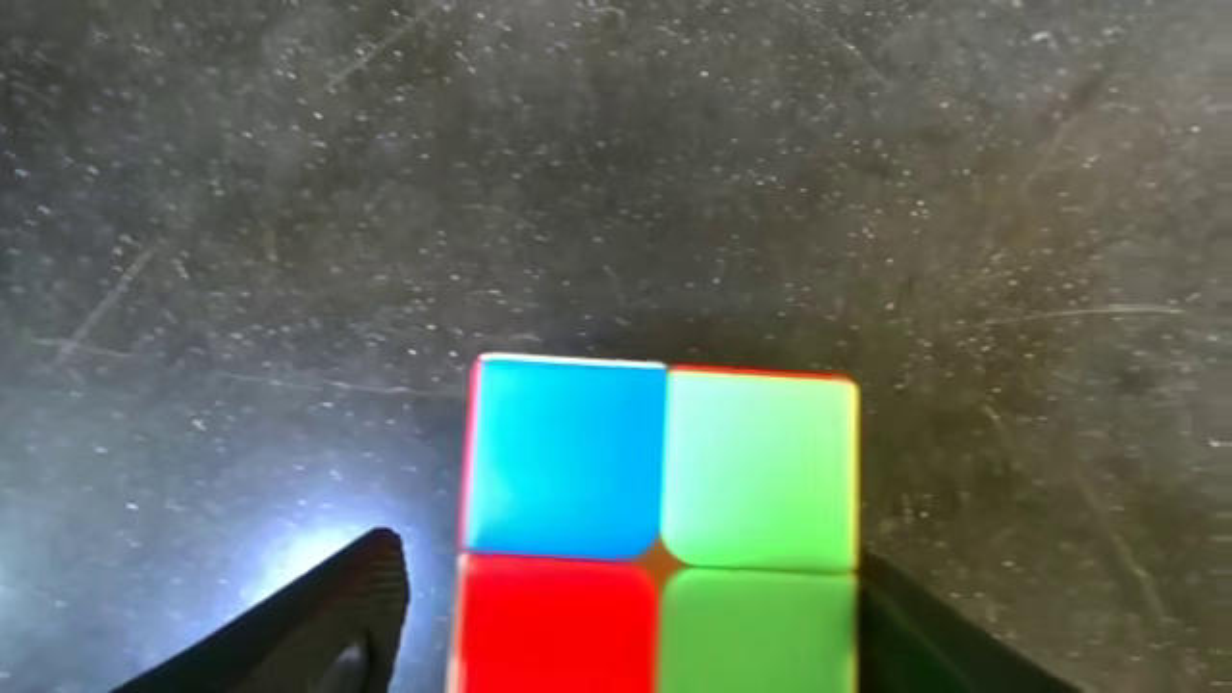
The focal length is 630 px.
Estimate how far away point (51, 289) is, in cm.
12.9
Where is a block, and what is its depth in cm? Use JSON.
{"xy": [563, 484], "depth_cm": 7.7}
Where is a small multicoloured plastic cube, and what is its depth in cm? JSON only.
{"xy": [657, 564], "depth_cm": 7.6}
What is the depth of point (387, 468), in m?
0.13
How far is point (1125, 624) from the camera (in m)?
0.13
